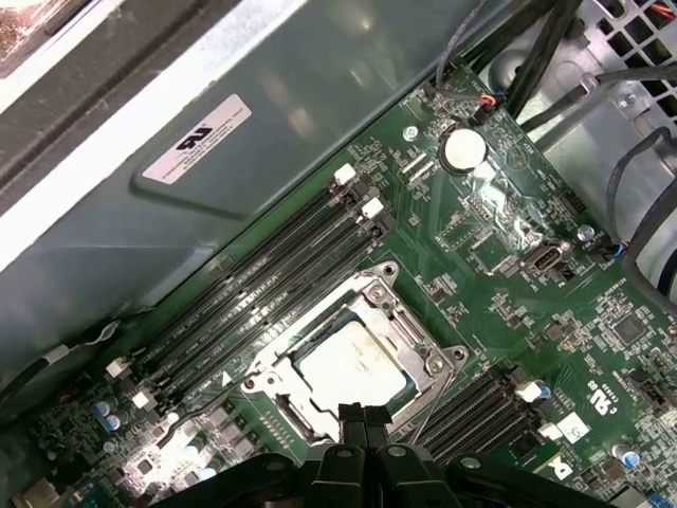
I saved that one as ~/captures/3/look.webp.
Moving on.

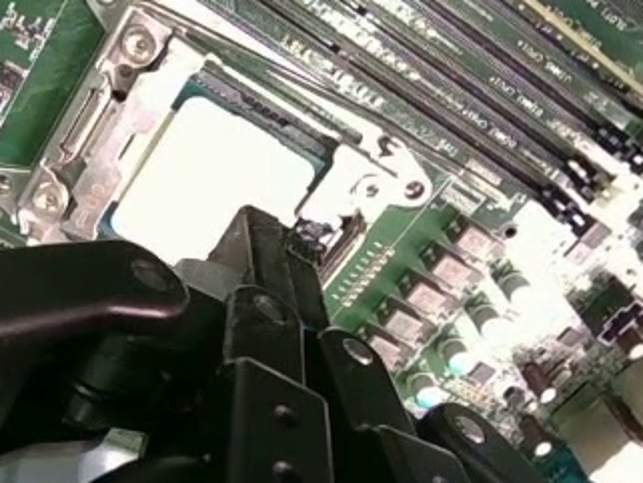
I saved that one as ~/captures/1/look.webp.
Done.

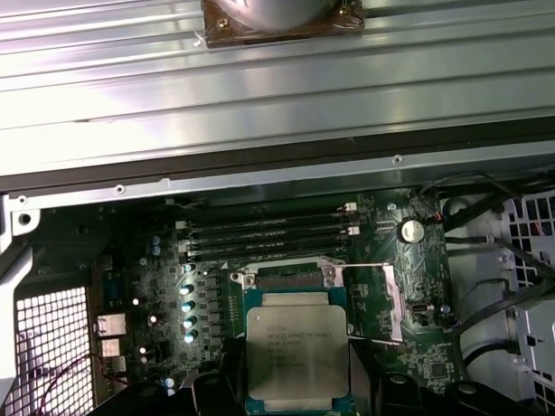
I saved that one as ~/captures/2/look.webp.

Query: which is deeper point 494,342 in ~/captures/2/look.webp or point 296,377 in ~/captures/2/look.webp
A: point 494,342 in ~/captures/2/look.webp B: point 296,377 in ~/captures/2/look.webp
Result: A
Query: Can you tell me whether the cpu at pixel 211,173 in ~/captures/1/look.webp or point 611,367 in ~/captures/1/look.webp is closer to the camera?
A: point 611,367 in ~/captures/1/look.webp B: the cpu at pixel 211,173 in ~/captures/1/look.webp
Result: B
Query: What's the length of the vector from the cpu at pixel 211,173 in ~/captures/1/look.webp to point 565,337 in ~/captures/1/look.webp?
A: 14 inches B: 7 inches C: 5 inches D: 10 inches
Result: C
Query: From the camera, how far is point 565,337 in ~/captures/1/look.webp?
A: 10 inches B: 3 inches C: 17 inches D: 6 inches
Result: A
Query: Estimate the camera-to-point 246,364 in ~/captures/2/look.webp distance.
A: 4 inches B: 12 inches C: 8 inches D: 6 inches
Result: D
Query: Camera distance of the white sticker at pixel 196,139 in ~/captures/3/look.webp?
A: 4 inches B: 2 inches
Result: A
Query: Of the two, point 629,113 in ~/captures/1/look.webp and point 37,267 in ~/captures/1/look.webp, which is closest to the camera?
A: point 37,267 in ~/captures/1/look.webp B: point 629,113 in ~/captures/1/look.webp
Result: A
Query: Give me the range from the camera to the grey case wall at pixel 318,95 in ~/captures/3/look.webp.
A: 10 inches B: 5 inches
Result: B
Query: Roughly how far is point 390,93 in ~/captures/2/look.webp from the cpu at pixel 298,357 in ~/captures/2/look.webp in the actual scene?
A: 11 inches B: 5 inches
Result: A
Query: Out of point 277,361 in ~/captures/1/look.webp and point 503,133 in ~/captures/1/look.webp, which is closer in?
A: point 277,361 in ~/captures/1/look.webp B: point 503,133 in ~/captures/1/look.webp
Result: A
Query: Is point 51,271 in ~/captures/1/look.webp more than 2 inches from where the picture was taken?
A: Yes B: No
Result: A
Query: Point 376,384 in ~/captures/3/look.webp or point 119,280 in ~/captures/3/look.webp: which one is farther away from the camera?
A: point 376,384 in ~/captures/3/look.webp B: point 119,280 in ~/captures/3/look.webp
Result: A
